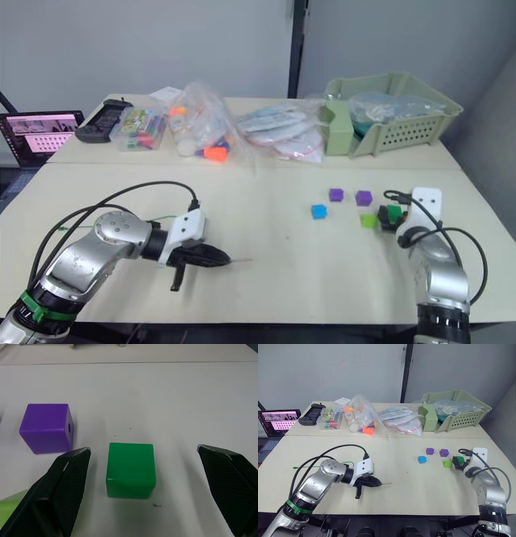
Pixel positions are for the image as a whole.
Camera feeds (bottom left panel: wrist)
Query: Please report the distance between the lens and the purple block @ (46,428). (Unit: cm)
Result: The camera is 11.3 cm from the purple block @ (46,428).
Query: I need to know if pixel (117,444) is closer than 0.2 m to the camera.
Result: yes
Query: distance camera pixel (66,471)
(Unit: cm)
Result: About 6.7 cm.
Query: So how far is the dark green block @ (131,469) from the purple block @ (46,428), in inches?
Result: 2.7 in or so.
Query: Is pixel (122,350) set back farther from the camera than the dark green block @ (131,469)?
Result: yes
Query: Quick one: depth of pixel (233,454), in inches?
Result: Roughly 2.9 in.
